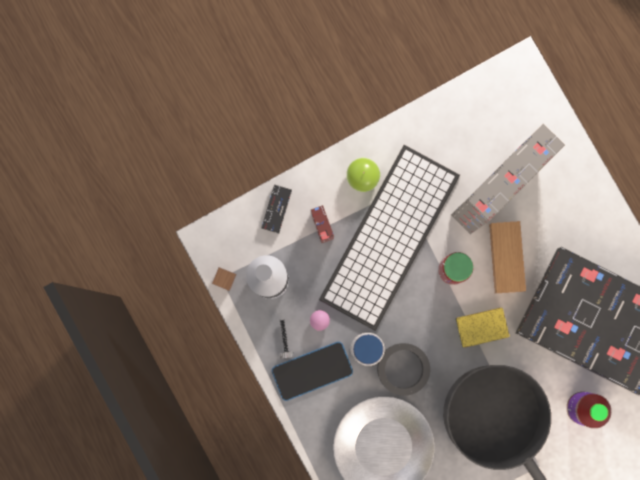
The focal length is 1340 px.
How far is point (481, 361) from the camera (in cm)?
268.6
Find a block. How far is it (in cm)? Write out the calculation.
Location: (507, 257)
Endpoints: (504, 222), (510, 292)
Size in pixels = √((510 - 504)² + (292 - 222)²) = 70 px
Physical size ≈ 14.1 cm
Distance = focal length · physical size / size in pixels = 1340 · 14.1 / 70 = 269.9 cm
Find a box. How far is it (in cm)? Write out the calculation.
Location: (322, 224)
Endpoints: (316, 207), (328, 240)
Size in pixels = √((328 - 316)² + (240 - 207)²) = 35 px
Physical size ≈ 6.9 cm
Distance = focal length · physical size / size in pixels = 1340 · 6.9 / 35 = 264.2 cm
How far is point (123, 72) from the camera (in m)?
3.445
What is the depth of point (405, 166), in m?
2.698
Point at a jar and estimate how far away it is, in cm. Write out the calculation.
Location: (455, 268)
Endpoints: (440, 275), (471, 260)
Size in pixels = √((471 - 440)² + (275 - 260)²) = 34 px
Physical size ≈ 6.7 cm
Distance = focal length · physical size / size in pixels = 1340 · 6.7 / 34 = 264.1 cm
